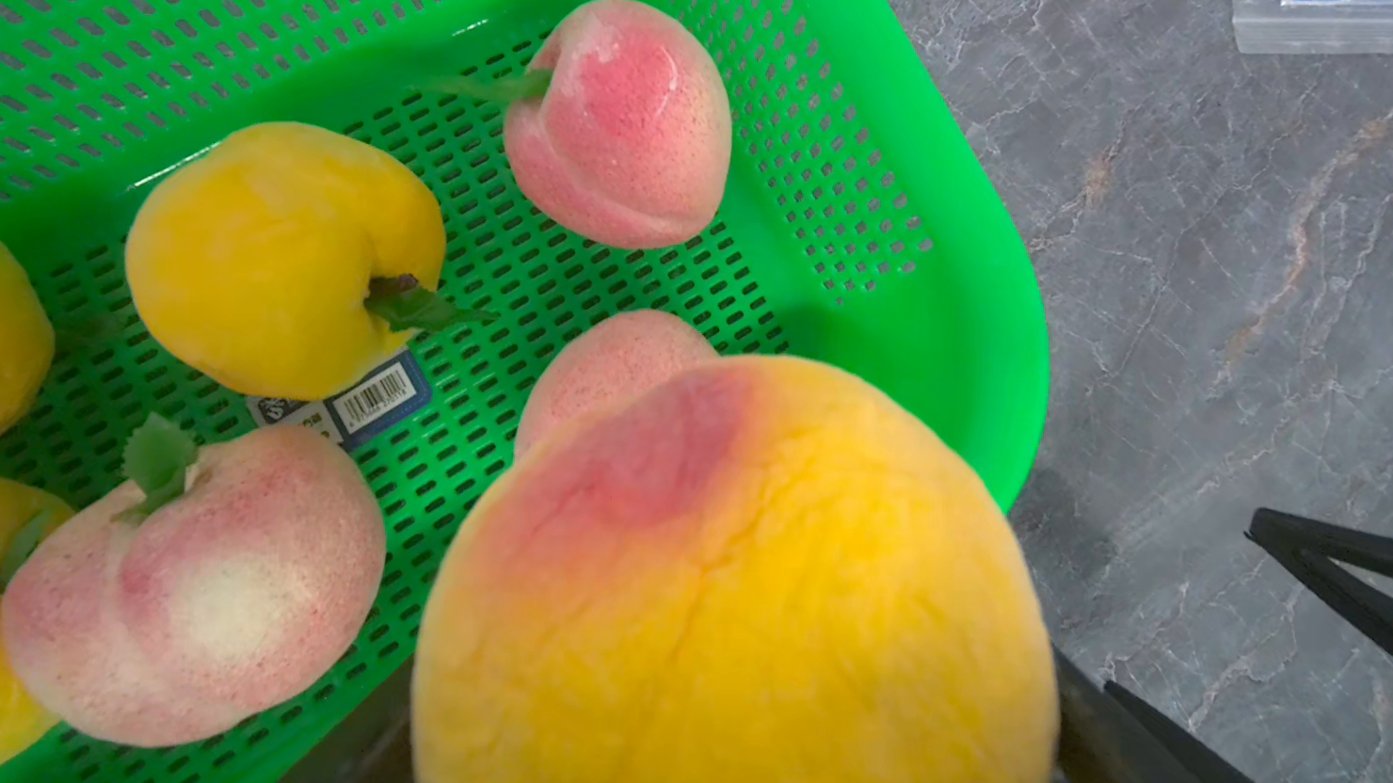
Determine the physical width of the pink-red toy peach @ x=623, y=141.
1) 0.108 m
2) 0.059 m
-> 2
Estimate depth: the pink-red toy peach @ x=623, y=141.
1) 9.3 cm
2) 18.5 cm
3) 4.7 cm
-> 2
